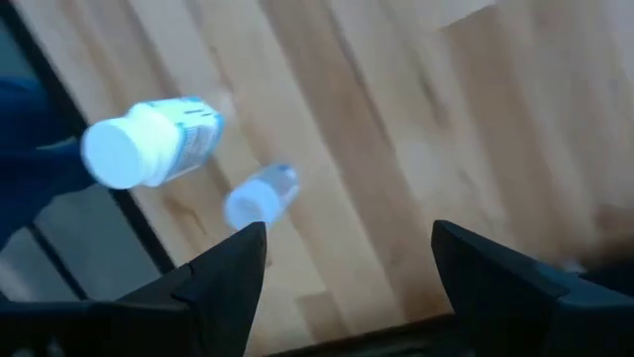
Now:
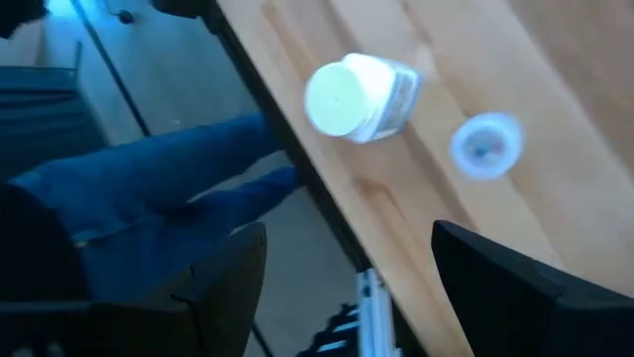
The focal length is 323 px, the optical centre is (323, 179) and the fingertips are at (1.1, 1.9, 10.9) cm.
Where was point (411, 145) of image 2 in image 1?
[214, 176]
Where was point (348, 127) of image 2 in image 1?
[132, 182]
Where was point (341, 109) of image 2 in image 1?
[122, 167]
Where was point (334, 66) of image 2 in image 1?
[112, 126]
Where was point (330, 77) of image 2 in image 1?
[109, 135]
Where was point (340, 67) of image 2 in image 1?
[115, 128]
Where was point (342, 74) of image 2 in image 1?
[117, 135]
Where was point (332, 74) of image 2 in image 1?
[107, 134]
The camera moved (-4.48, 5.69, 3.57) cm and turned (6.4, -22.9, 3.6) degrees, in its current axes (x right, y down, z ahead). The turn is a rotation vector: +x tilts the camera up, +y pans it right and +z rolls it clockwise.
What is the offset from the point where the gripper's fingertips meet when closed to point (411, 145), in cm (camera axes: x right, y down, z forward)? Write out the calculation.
Match in image 1: (214, 176)
Lens distortion: small
Corrected for the turn = (214, 176) rotated by (-6.4, 22.9, -3.6) degrees = (348, 214)
Parallax in y = 214 - 145 = 69 px
Pixels from centre = 214 - 179 = 35 px
Depth = (focal length * move down - pixels from centre * move ahead) / parallax = (323 * 5.69 - 35 * 3.57) / 69 = (1837.87 - 124.95) / 69 = 1712.92 / 69 = 24.8 cm
Right of the camera = (x - centre x) * depth / focal length = (411 - 323) * 24.8 / 323 = 6.8 cm
Down from the camera = (y - centre y) * depth / focal length = (145 - 179) * 24.8 / 323 = -2.6 cm
Offset = (right, down, depth) - fingertips = (6.8, -2.6, 24.8) - (1.1, 1.9, 10.9) = (5.7, -4.5, 13.9) cm
Would closing now pinch that exact spot? no
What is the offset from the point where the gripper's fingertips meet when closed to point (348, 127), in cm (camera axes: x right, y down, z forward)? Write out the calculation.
Match in image 1: (132, 182)
Lens distortion: small
Corrected for the turn = (132, 182) rotated by (-6.4, 22.9, -3.6) degrees = (280, 223)
Parallax in y = 223 - 127 = 96 px
Pixels from centre = 223 - 179 = 44 px
Depth = (focal length * move down - pixels from centre * move ahead) / parallax = (323 * 5.69 - 44 * 3.57) / 96 = (1837.87 - 157.08) / 96 = 1680.79 / 96 = 17.5 cm
Right of the camera = (x - centre x) * depth / focal length = (348 - 323) * 17.5 / 323 = 1.4 cm
Down from the camera = (y - centre y) * depth / focal length = (127 - 179) * 17.5 / 323 = -2.8 cm
Offset = (right, down, depth) - fingertips = (1.4, -2.8, 17.5) - (1.1, 1.9, 10.9) = (0.3, -4.7, 6.6) cm
Would closing now pinch that exact spot? no
